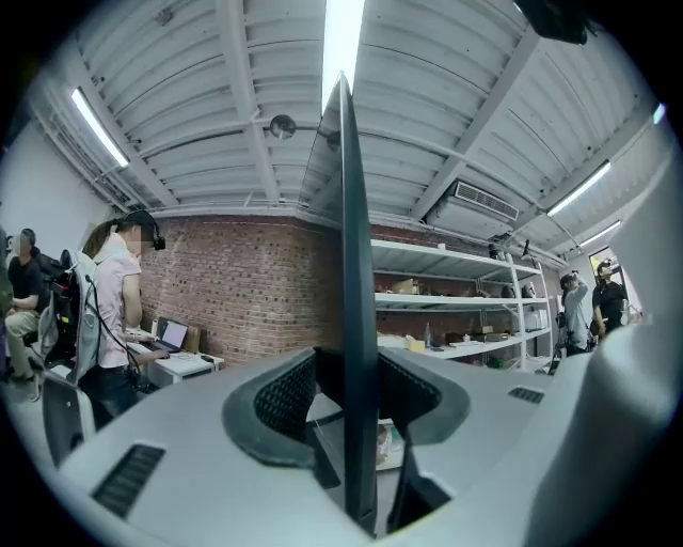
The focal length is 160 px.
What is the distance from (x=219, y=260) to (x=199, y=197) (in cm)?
140.8

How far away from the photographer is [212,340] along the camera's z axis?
4.584 feet

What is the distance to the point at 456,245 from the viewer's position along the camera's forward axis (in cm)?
212.6

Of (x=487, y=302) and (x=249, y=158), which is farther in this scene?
(x=249, y=158)

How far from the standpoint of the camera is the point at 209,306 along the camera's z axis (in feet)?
4.947

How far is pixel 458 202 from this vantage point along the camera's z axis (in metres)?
1.612

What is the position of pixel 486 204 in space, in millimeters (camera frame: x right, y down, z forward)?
(1780, -834, 1521)

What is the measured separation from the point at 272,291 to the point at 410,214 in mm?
2130

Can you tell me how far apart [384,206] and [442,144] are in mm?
1114

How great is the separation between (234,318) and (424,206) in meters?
2.616

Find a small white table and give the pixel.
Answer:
(183, 366)

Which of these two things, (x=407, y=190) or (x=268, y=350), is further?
(x=407, y=190)

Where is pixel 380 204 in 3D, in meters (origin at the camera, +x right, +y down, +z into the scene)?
(0.542, -0.962, 2.176)

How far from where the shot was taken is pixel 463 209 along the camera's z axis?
162.9 cm

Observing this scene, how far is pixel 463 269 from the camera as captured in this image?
5.222ft

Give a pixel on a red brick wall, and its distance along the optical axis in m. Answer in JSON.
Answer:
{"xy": [236, 290], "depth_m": 1.604}

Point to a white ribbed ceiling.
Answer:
(215, 129)

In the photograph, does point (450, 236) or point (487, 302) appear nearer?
point (487, 302)

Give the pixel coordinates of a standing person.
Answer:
(112, 311)

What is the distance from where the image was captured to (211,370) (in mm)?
1147

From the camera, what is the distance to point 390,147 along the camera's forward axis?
1.368 m
